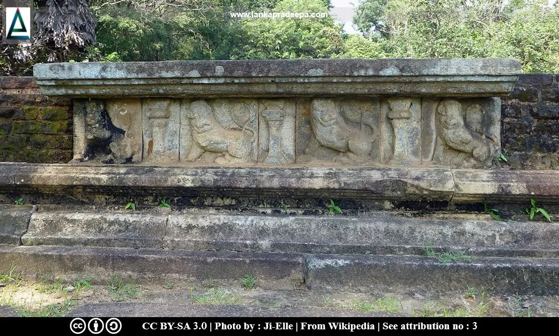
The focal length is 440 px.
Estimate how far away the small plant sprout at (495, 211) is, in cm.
309.0
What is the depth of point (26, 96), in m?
3.66
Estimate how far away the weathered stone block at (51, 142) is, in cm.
361.9
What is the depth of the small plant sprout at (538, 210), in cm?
304.5
